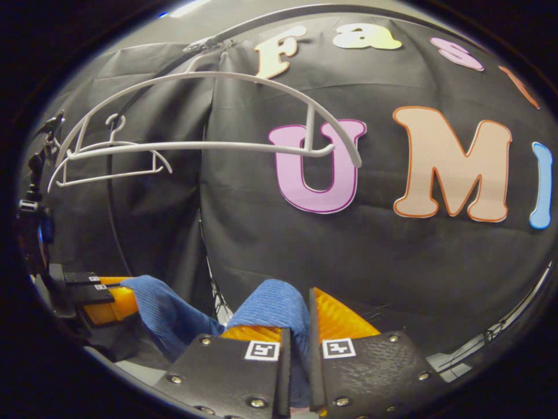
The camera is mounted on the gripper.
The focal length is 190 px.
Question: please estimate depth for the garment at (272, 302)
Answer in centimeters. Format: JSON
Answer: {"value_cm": 10.4}

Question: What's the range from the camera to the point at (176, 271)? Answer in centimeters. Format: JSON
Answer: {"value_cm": 63.8}

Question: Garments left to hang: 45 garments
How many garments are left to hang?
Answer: There are 45 garments left to hang.

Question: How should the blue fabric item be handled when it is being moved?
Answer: It should be gripped firmly but gently, without pulling hard, so that the fabric is not stretched.

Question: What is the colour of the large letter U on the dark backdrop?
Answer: Pinkish purple

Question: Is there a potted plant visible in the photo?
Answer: No, there is no potted plant visible in the photo.

